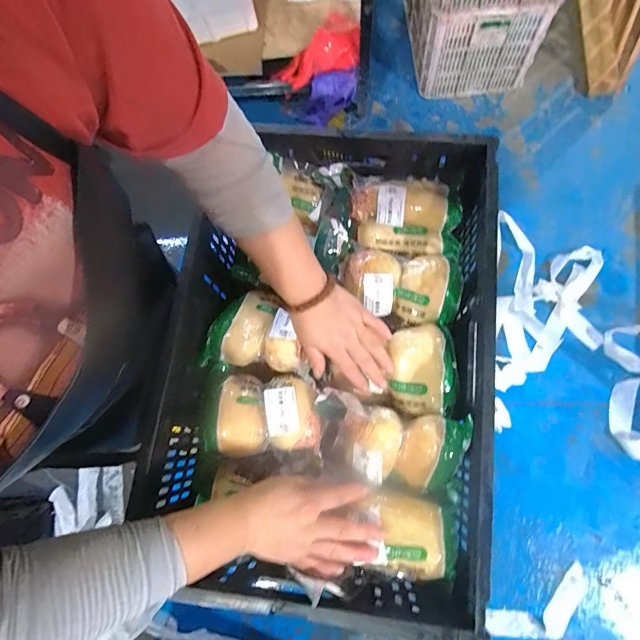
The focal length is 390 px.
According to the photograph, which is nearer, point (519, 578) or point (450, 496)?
point (450, 496)

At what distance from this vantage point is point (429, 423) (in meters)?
0.47

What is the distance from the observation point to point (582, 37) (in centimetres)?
177.6

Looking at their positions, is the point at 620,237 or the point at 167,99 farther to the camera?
the point at 620,237

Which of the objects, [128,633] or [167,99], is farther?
[128,633]

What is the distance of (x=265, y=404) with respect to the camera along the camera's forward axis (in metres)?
0.51

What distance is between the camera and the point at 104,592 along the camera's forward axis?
1.008ft

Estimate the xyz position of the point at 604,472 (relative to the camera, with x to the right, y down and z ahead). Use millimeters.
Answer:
(884, 475, 1162)

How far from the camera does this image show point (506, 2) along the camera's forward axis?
152.0cm

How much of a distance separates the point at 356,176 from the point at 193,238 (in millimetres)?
271

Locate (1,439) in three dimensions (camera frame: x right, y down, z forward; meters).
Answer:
(-0.184, 0.070, 0.228)

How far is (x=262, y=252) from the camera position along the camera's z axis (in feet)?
1.46

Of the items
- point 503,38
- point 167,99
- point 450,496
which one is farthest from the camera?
point 503,38

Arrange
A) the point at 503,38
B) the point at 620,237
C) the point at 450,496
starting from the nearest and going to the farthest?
the point at 450,496 < the point at 620,237 < the point at 503,38

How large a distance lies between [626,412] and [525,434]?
1.088 feet

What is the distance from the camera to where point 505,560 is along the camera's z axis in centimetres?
109.4

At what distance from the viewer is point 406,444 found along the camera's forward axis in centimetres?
46.0

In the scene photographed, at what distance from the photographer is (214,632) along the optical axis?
1.14 metres

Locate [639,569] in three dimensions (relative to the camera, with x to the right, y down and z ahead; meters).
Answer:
(0.940, 0.736, 1.083)

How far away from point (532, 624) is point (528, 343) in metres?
0.83

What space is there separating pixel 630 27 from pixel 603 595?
7.509ft

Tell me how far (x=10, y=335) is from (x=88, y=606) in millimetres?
225

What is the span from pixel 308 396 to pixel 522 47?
5.985 feet
